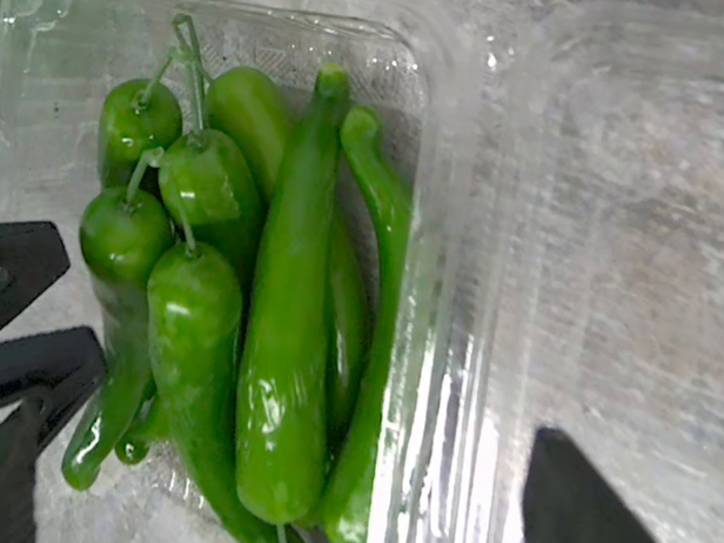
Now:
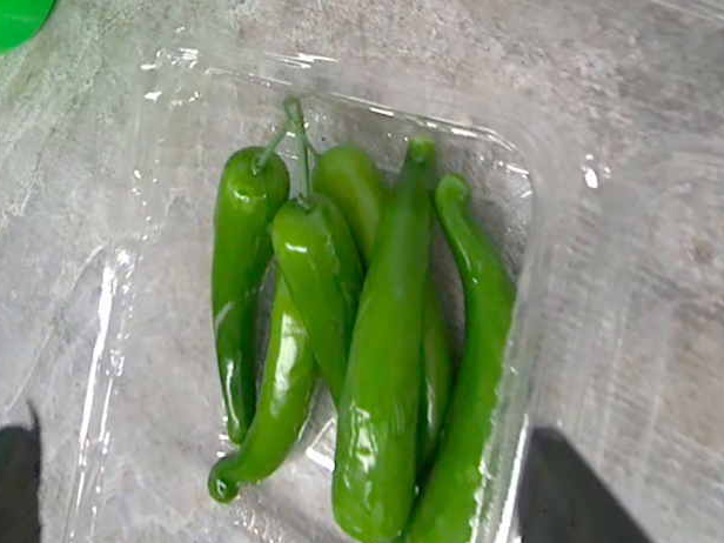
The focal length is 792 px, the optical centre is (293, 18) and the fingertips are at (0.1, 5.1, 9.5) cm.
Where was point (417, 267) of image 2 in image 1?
[323, 209]
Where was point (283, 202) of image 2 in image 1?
[173, 141]
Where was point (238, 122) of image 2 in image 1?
[146, 46]
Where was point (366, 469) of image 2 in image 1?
[268, 443]
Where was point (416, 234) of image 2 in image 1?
[322, 176]
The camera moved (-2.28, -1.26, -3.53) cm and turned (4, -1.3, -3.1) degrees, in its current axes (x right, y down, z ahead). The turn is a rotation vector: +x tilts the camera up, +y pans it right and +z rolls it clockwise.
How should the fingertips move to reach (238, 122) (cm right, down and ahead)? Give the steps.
Same point in image 1: (146, 46)
Lens distortion: small
With the camera's turn undone = (146, 46) rotated by (-4, 1.3, 3.1) degrees = (161, 94)
Parallax in x = 161 - 238 = -77 px
Pixels from centre = 161 - 293 = -132 px
Depth = (focal length * move right - pixels from centre * move ahead) / parallax = (792 * (-2.28) - (-132) * (-3.53)) / (-77) = (-1805.76 - 465.96) / (-77) = -2271.72 / (-77) = 29.5 cm
Right of the camera ~ -2.1 cm
Down from the camera ~ 3.6 cm
Offset = (right, down, depth) - fingertips = (-2.1, 3.6, 29.5) - (0.1, 5.1, 9.5) = (-2.2, -1.5, 20.0) cm
Between the fingers? no
